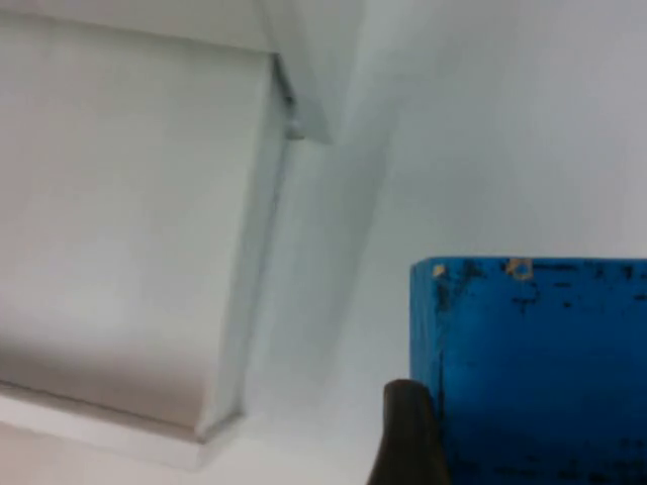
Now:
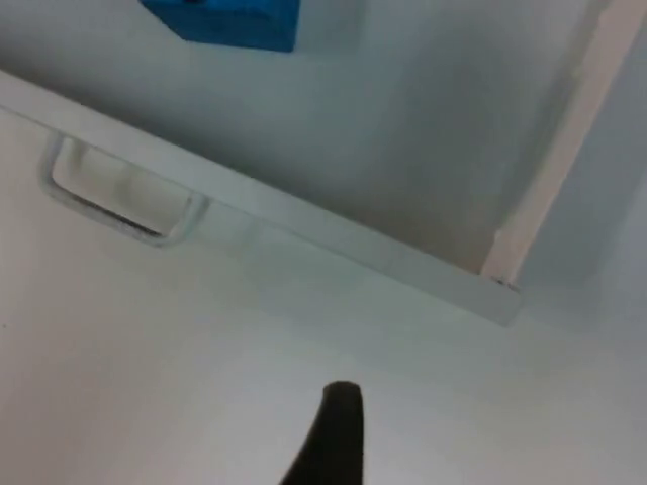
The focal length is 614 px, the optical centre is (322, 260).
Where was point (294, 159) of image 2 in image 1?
[61, 349]
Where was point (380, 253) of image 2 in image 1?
[89, 430]
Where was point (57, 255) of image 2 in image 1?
out of view
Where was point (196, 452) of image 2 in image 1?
out of view
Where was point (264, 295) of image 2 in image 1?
[48, 468]
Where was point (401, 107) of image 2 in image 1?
[142, 293]
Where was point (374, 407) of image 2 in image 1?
out of view
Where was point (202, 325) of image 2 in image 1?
out of view
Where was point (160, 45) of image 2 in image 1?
out of view
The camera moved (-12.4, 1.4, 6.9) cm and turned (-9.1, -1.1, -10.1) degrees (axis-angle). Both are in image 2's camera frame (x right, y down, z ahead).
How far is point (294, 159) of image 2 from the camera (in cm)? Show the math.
Match in image 1: (61, 349)
Lens distortion: small
Corrected for the turn = (61, 349) rotated by (9.1, 1.1, 10.1) degrees = (73, 206)
Disparity in x = 73 - 294 = -221 px
Pixels from centre = 73 - 322 = -249 px
Depth = (focal length × move right - pixels from centre × move ahead) / disparity = (614 × (-12.4) - (-249) × 6.9) / (-221) = (-7613.6 - (-1718.1)) / (-221) = -5895.5 / (-221) = 26.7 cm
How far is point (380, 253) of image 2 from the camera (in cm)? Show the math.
Match in image 1: (89, 430)
Lens distortion: small
Corrected for the turn = (89, 430) rotated by (9.1, 1.1, 10.1) degrees = (91, 288)
Disparity in x = 91 - 380 = -289 px
Pixels from centre = 91 - 322 = -231 px
Depth = (focal length × move right - pixels from centre × move ahead) / disparity = (614 × (-12.4) - (-231) × 6.9) / (-289) = (-7613.6 - (-1593.9)) / (-289) = -6019.7 / (-289) = 20.8 cm
